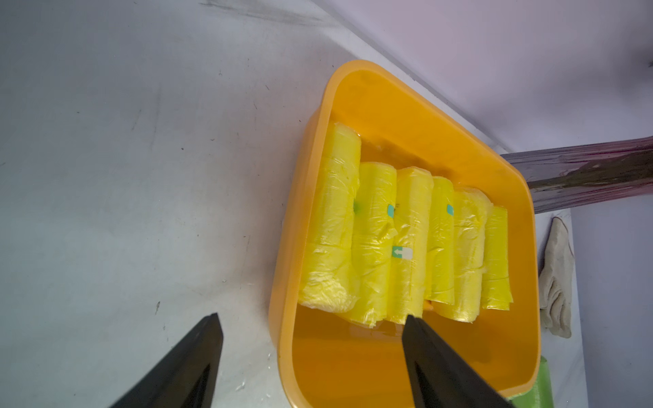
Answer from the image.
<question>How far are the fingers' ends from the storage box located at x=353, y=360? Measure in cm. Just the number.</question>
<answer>13.8</answer>
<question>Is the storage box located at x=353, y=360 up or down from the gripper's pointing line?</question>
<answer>down</answer>
